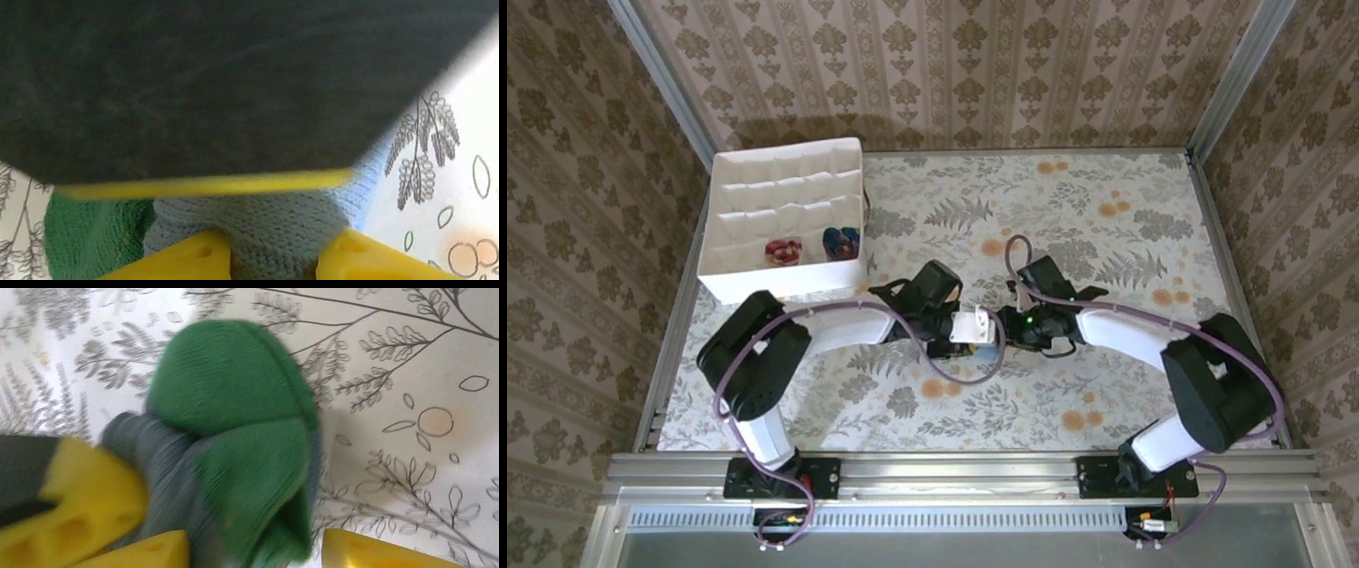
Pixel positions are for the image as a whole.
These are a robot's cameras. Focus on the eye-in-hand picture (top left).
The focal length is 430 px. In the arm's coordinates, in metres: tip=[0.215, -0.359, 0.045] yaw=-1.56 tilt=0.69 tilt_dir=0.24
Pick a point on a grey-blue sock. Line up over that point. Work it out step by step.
Grey-blue sock: pixel (267, 230)
Spot straight below the gripper: (273, 250)
Offset right in the image ≈ 0.001 m
Offset up in the image ≈ 0.006 m
Image right, in the arm's axes = (cos(yaw), sin(yaw)) = (cos(-1.56), sin(-1.56)) = (0.011, -1.000)
Image up, in the arm's axes = (-sin(yaw), cos(yaw)) = (1.000, 0.011)
Move = offset right × image right + offset up × image up = 0.001 × (0.011, -1.000) + 0.006 × (1.000, 0.011) = (0.006, -0.001) m
Target = tip + move = (0.215, -0.359) + (0.006, -0.001) = (0.221, -0.360) m
Distance to move = √(0.006² + (-0.001)²) = 0.006 m
Already lined up (within 0.02 m)? 0.006 < 0.02, so yes
